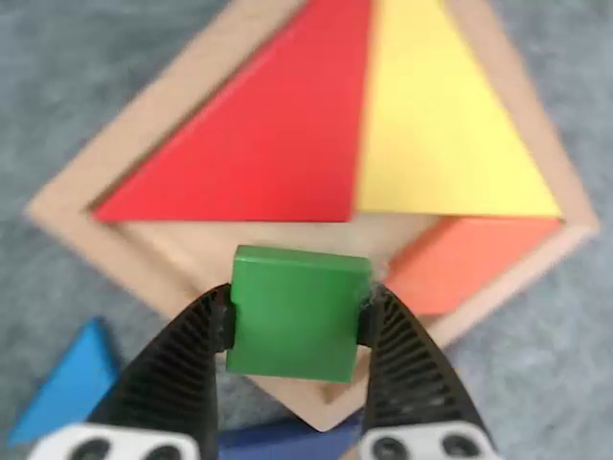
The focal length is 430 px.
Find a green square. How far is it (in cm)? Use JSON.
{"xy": [297, 288], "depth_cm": 11.8}
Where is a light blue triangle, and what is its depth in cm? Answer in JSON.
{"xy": [68, 383], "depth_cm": 13.5}
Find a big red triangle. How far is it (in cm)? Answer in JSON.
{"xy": [268, 134], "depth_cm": 11.5}
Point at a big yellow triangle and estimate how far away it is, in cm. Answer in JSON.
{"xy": [441, 125], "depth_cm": 12.8}
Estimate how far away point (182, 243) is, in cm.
13.0
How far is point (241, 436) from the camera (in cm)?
16.9
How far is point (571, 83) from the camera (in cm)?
14.1
